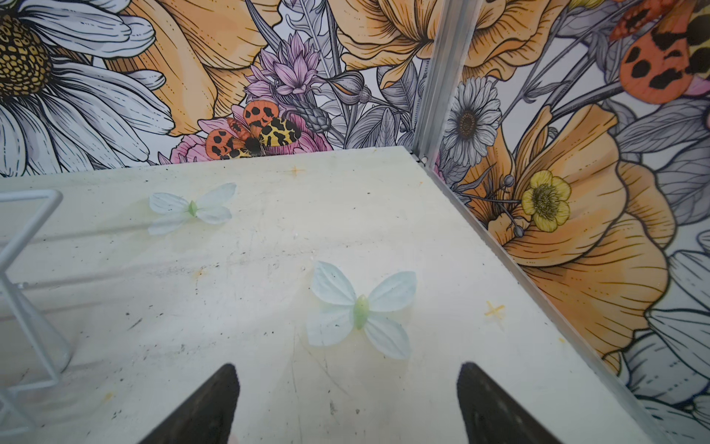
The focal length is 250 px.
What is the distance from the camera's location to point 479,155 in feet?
1.224

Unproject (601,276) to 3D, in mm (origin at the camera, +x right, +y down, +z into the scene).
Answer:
(246, 37, 241)

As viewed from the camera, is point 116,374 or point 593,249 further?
point 593,249

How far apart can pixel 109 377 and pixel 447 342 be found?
0.832 ft

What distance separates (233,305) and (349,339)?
10.6 centimetres

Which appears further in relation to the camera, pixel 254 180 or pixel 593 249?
pixel 254 180

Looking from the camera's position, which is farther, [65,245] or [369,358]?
[65,245]

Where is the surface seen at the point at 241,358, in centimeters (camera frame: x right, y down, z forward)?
(-8.1, 8.7, 18.8)

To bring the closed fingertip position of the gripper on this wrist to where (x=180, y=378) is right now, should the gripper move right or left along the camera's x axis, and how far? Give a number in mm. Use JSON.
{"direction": "left", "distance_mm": 118}

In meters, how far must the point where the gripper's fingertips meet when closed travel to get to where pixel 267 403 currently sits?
0.108

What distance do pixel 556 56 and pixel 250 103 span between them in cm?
38.3

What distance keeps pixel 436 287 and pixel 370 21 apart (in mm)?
351

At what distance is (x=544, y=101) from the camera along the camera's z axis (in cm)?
27.3

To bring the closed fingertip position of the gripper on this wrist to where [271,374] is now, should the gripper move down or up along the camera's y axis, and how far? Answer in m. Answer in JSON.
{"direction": "down", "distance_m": 0.045}

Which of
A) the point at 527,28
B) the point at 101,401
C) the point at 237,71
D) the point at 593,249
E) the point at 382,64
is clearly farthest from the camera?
the point at 382,64

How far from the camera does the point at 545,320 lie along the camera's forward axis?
0.223 meters

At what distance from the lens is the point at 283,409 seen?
167 millimetres

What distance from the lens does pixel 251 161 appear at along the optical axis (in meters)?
0.390

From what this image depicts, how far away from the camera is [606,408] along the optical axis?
17.8cm

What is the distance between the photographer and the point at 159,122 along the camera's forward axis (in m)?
0.364

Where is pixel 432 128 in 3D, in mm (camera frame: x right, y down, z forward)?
(153, -181, 450)

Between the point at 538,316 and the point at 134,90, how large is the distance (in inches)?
21.05

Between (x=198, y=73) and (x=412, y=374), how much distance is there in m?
0.423

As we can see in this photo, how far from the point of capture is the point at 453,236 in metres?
0.294

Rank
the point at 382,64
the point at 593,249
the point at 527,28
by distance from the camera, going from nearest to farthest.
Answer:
the point at 593,249, the point at 527,28, the point at 382,64

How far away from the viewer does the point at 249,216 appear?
0.992ft

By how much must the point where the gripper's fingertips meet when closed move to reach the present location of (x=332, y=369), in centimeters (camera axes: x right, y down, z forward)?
(-1.0, 4.3, 9.2)
